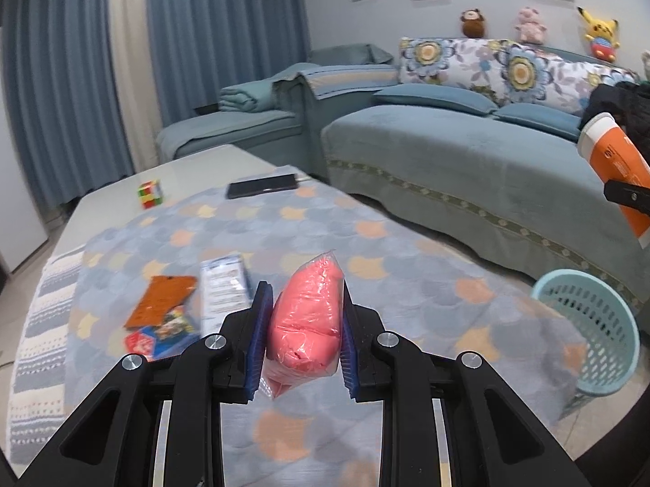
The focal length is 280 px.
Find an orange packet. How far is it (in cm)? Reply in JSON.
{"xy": [163, 294], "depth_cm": 33.9}
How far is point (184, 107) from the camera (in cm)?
197.9
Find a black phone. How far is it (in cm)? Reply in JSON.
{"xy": [263, 186], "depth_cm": 62.1}
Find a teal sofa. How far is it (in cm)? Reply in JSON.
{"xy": [462, 174], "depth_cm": 80.4}
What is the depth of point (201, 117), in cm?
175.5
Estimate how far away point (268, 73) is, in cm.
225.3
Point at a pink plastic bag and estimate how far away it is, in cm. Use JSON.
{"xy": [310, 314], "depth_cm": 9.6}
